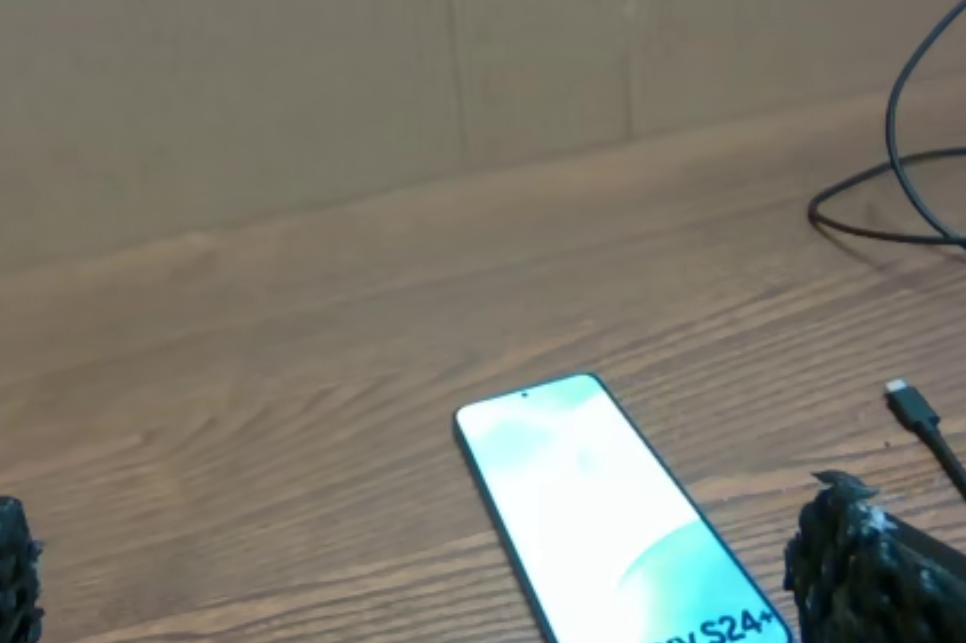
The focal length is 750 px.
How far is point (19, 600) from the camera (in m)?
0.08
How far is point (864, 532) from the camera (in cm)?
8.3
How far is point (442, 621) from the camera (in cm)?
26.8
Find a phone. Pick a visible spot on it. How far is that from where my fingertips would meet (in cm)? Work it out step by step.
Where the fingertips would meet: at (386, 537), depth ~ 9.5 cm
Phone: at (653, 612), depth ~ 25.2 cm
Ahead = object depth - fingertip depth = 25.2 - 9.5 = 15.7 cm
Right of the fingertips ~ 9.0 cm
Down from the fingertips ~ 8.2 cm
Straight-line distance = sqrt(ahead**2 + right**2 + down**2) = sqrt(15.7**2 + 9.0**2 + 8.2**2) = 19.9 cm
